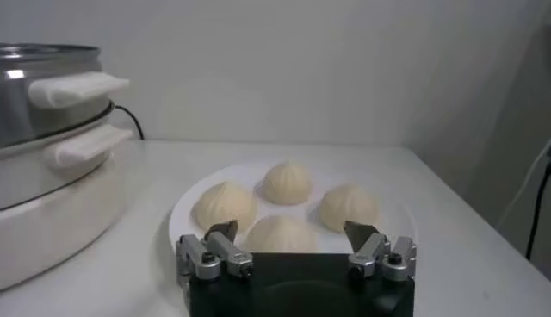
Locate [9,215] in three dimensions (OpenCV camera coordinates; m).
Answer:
(-0.227, 0.047, 0.236)

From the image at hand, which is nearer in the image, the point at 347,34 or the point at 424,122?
the point at 347,34

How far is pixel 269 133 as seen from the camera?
0.58 metres

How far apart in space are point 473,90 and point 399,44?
179 millimetres

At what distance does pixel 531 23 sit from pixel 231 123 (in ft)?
1.86

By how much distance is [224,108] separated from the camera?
561 mm

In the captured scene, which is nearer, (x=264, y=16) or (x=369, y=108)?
(x=264, y=16)

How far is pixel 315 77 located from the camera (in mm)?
534

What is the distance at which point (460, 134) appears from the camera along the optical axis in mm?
579

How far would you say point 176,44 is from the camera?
509 millimetres

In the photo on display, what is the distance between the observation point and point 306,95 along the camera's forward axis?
548 mm

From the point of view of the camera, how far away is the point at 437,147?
1.941ft

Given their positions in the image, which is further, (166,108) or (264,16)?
(166,108)

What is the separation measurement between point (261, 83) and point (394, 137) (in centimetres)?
29.5

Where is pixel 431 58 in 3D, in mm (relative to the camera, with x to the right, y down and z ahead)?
(282, -187, 516)

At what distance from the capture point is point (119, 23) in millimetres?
495

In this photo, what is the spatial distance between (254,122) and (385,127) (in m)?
0.27
